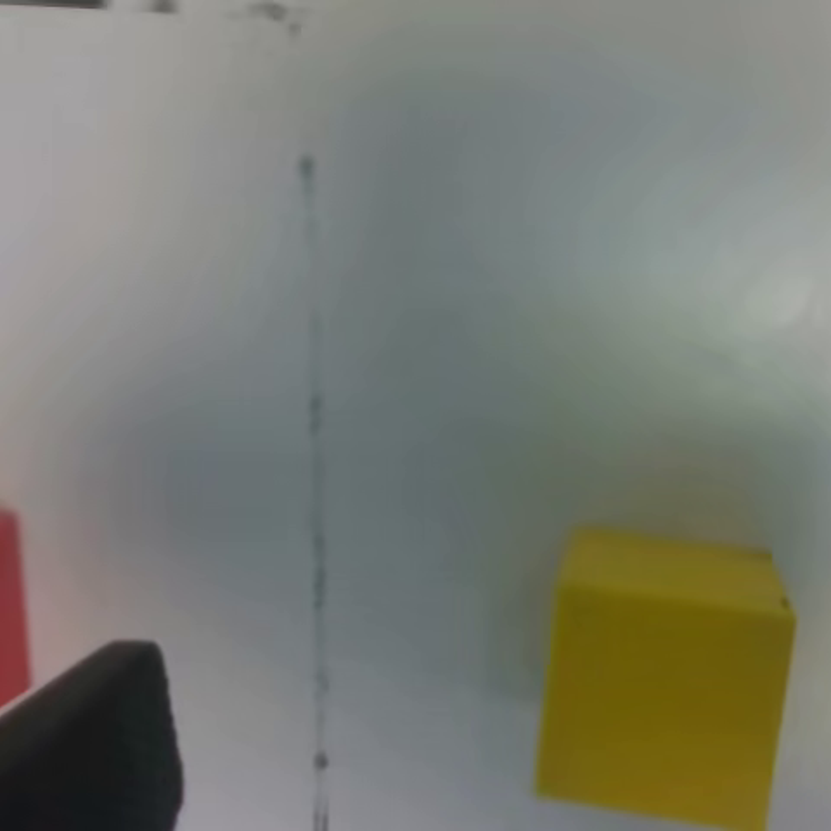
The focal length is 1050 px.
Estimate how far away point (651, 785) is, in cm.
19.1
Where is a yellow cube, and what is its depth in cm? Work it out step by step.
Location: (663, 682)
Edges: (549, 660), (785, 696)
Span in the image = √((785 - 549)² + (696 - 660)²) = 239 px
Real span ≈ 4.3 cm
Distance from the camera = focal length · real span / span in the image = 1050 · 4.3 / 239 = 18.9 cm
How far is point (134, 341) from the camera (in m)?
0.225
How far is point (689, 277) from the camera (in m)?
0.214
